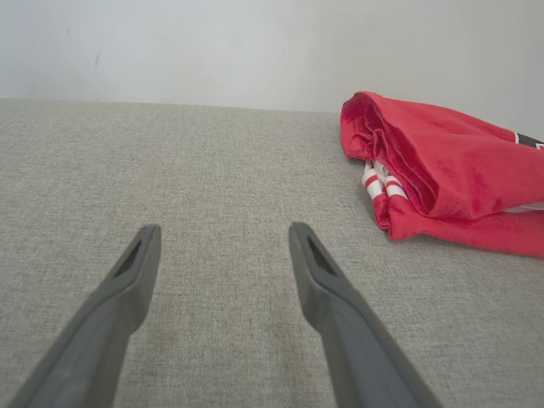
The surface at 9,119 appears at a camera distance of 24.4 cm.
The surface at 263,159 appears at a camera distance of 24.2 cm.
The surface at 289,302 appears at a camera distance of 14.5 cm.
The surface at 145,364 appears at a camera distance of 11.2 cm.
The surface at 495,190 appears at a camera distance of 19.6 cm.
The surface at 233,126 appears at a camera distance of 28.2 cm.
